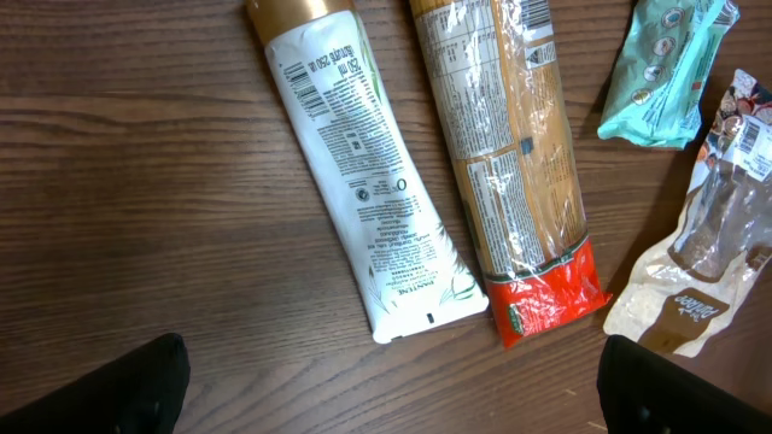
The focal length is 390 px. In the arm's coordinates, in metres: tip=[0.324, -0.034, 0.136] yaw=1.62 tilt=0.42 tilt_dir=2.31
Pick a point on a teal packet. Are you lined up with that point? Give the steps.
Teal packet: pixel (679, 28)
Spot straight below the gripper: (304, 230)
Gap right in the image ≈ 0.247 m
Gap up in the image ≈ 0.129 m
Image right, in the arm's axes = (cos(yaw), sin(yaw)) = (cos(1.62), sin(1.62)) = (-0.049, 0.999)
Image up, in the arm's axes = (-sin(yaw), cos(yaw)) = (-0.999, -0.049)
Move = gap right * image right + gap up * image up = 0.247 * (-0.049, 0.999) + 0.129 * (-0.999, -0.049) = (-0.141, 0.240) m
New position = tip + move = (0.324, -0.034) + (-0.141, 0.240) = (0.183, 0.206) m
Distance to move = sqrt((-0.141)^2 + 0.240^2) = 0.278 m
Lined up (within 0.02 m)? 0.278 >= 0.02, so no
